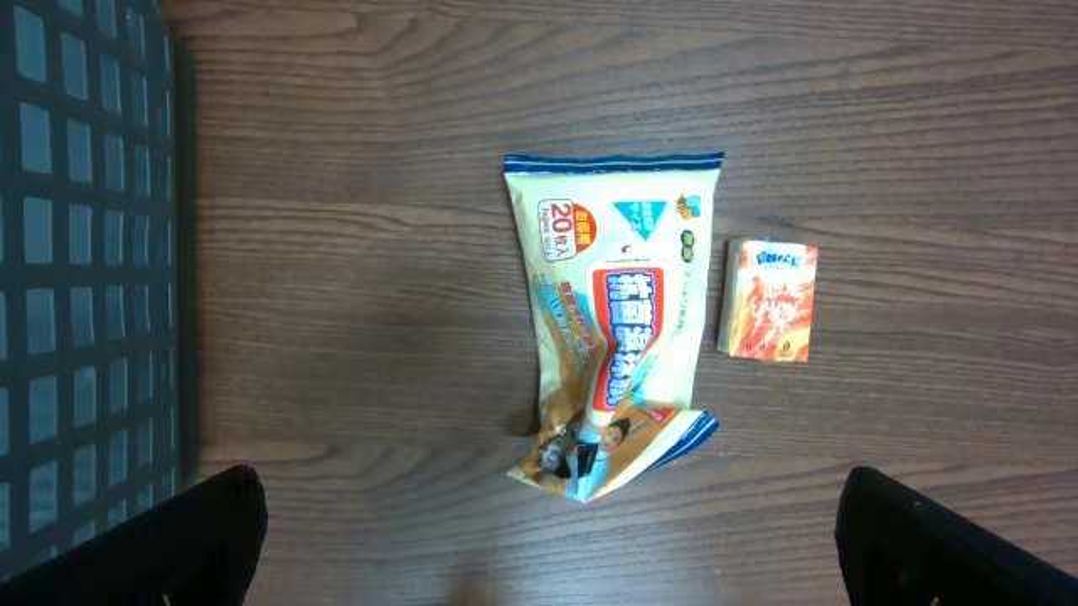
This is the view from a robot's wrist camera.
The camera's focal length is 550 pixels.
I'm wondering whether the orange packet at <765, 327> is less wide than 1.5 inches. (yes/no)
no
Find the distance between the orange packet at <765, 327> and the snack pouch at <612, 211>. Tell me briefly.
Around 4.7 inches, point to point.
How far off is the orange packet at <765, 327> from whoever took this picture? Tell me briefly.
Its depth is about 13.4 inches.
Let me know the depth of the snack pouch at <612, 211>. Tell me briefly.
It's 12.9 inches away.
